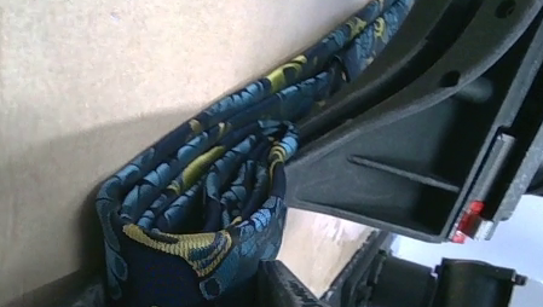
front-most of the spot at (x=247, y=47), the spot at (x=211, y=135):
the spot at (x=211, y=135)
distance from camera to the spot at (x=306, y=248):
347 millimetres
depth at the spot at (x=443, y=301):
520 millimetres
which nearer the spot at (x=197, y=209) vs the spot at (x=477, y=265):
the spot at (x=197, y=209)
the spot at (x=266, y=51) depth estimate:
212 millimetres
